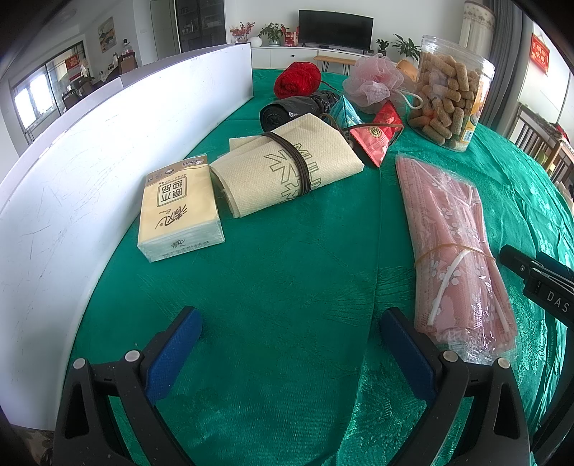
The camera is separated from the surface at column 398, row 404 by 3.2 inches.
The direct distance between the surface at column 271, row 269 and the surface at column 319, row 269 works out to 1.1 inches.
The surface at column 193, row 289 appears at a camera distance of 4.6 inches.
